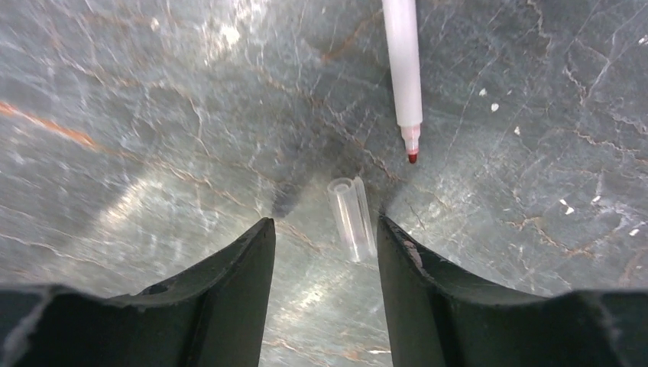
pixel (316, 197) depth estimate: 0.146 m
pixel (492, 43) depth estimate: 0.105 m
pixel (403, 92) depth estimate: 0.109 m
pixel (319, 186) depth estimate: 0.142 m
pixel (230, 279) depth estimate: 0.081 m
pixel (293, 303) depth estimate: 0.188 m
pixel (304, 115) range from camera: 0.125 m
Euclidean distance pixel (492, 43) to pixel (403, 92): 0.032 m
